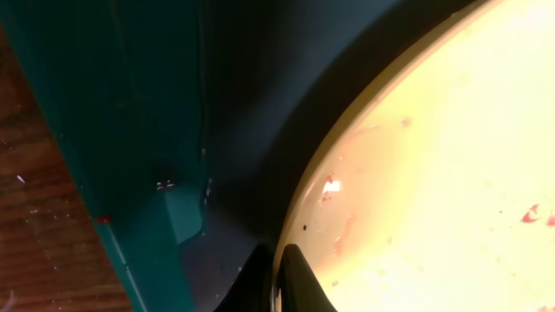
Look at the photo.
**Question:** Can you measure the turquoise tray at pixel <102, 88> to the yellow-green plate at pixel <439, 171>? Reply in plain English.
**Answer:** The turquoise tray at pixel <102, 88> and the yellow-green plate at pixel <439, 171> are 10.3cm apart.

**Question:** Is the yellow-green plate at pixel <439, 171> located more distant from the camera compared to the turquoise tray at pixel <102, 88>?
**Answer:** yes

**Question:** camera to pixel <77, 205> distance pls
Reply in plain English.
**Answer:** Judging by eye, pixel <77, 205> is 9.4cm from the camera.

